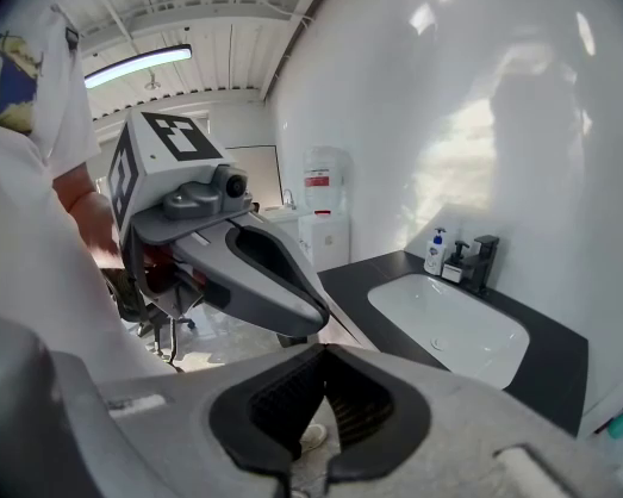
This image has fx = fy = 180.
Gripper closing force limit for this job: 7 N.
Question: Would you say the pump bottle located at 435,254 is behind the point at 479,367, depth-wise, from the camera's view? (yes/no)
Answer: yes

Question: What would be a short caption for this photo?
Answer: Handheld grippers beside a sink

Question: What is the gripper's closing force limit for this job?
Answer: 7 N

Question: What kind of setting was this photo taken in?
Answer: A white-walled indoor washing area

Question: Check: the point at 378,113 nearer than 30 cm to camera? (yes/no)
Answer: no

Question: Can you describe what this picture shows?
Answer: A wide-angle view shows a gray gripper in the foreground, another gripper with black-and-white markers held by a person in white, and a white sink set in a black countertop.

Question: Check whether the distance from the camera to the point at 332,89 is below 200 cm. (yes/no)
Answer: yes

